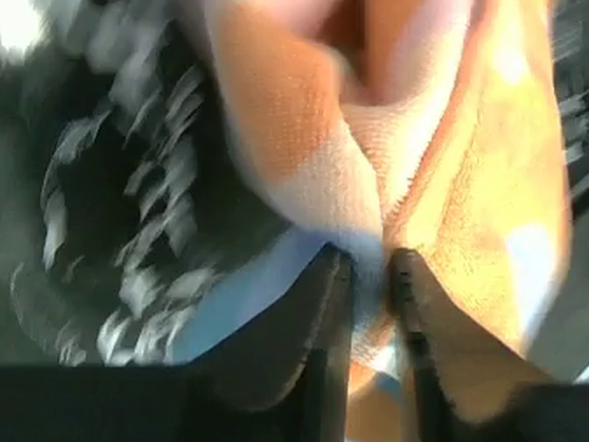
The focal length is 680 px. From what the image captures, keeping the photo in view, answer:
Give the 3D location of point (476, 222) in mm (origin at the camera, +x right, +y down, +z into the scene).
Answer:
(49, 0, 180)

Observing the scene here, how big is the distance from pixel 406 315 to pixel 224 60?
9.3 centimetres

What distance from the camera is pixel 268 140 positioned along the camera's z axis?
0.521 ft

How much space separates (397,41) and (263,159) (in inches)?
2.08

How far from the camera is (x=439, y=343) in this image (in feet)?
0.29

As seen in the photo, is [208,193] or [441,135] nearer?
[441,135]

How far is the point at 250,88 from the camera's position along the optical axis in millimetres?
164

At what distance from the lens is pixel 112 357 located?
26.7 cm

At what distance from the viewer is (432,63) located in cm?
17.4

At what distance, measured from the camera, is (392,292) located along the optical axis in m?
0.14

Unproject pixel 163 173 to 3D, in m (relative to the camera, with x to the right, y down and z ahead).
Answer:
(-0.047, -0.018, 0.255)

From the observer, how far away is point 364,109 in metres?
0.16

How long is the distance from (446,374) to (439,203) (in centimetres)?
9.7

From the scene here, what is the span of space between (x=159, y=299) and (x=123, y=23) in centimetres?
10.3

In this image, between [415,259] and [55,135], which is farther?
[55,135]

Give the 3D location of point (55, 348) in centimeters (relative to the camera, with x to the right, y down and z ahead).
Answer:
(-8.3, 4.4, 25.4)

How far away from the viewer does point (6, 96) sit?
8.65 inches

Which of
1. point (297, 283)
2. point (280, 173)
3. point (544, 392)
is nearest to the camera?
point (544, 392)

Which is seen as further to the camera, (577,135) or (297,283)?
(577,135)

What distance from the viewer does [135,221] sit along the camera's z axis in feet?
0.84

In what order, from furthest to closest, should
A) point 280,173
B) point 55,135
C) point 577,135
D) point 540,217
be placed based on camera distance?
1. point 577,135
2. point 55,135
3. point 540,217
4. point 280,173

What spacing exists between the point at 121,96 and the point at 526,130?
0.14 m

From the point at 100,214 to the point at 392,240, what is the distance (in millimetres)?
128
